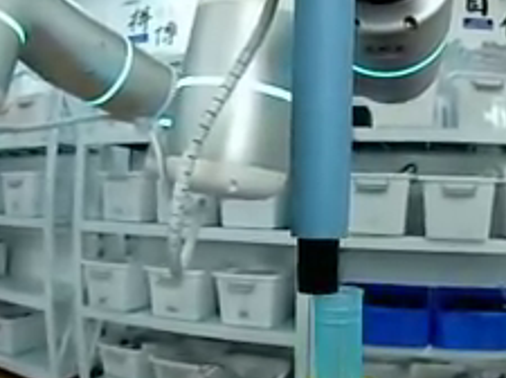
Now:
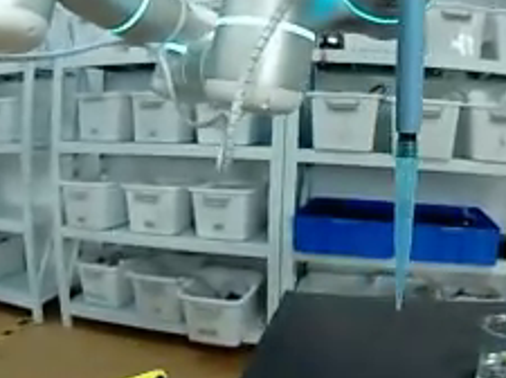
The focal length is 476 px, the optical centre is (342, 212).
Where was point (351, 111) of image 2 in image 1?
[381, 192]
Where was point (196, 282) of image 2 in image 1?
[220, 370]
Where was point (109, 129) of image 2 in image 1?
[132, 209]
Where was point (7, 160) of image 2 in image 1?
[32, 235]
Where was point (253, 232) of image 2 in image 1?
[279, 320]
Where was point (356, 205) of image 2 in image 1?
[388, 291]
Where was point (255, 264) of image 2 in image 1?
[282, 353]
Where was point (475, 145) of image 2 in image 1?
out of view
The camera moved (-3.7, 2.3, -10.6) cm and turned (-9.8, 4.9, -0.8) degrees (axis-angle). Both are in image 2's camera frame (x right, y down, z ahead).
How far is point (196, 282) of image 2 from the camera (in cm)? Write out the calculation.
In image 1: (220, 370)
Lens distortion: too large to triangulate
Depth: about 208.9 cm
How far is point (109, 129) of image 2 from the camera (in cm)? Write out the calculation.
In image 1: (132, 209)
Lens distortion: too large to triangulate
Depth: about 202.3 cm
